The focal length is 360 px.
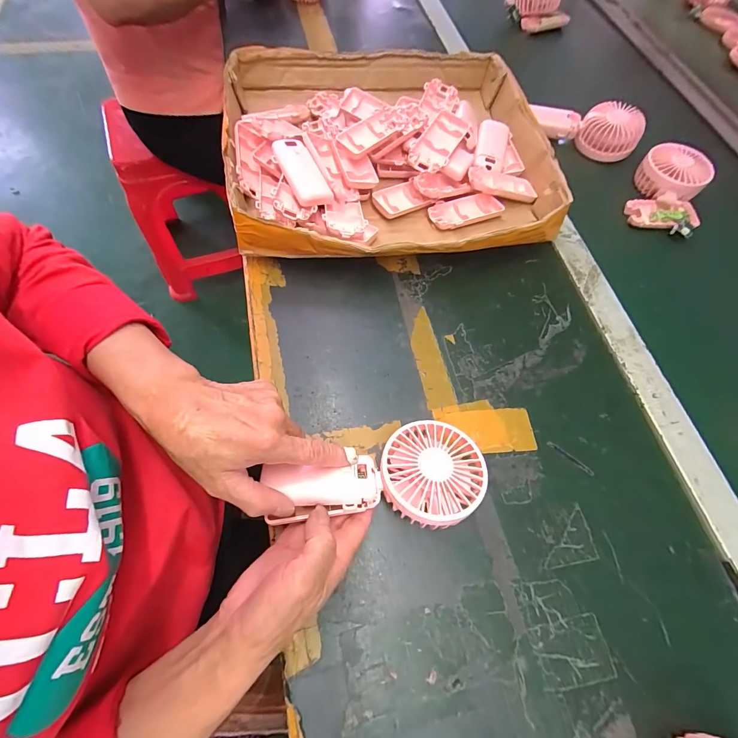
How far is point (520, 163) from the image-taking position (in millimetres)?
506

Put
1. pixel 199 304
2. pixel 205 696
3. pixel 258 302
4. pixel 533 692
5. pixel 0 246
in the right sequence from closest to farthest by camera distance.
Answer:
pixel 205 696 → pixel 0 246 → pixel 533 692 → pixel 258 302 → pixel 199 304

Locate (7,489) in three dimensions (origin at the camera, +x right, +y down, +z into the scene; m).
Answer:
(-0.186, 0.062, 0.184)

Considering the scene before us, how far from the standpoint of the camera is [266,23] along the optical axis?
66.4cm

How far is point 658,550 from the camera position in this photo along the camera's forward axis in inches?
12.90

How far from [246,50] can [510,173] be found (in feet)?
1.313

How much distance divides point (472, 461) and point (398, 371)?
0.127 meters

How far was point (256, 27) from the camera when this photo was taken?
668mm

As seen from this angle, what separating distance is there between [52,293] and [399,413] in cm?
30.3

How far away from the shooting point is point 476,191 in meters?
0.467

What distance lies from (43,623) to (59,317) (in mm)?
195

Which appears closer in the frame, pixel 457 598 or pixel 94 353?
pixel 94 353

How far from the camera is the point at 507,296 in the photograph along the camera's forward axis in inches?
17.28

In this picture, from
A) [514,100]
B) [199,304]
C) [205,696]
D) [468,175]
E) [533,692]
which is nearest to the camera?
[205,696]

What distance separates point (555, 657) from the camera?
29.0 cm

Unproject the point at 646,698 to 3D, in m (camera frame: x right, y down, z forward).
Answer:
(0.218, 0.259, 0.280)

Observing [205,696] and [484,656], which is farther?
[484,656]

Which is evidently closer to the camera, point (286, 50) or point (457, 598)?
point (457, 598)

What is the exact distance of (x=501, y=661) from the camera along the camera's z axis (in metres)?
0.287

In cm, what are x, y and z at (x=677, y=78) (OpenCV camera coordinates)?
(53.1, -50.0, 61.5)

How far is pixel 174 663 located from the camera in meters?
0.241

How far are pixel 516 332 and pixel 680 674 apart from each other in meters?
0.328

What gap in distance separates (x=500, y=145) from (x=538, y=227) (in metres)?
0.187
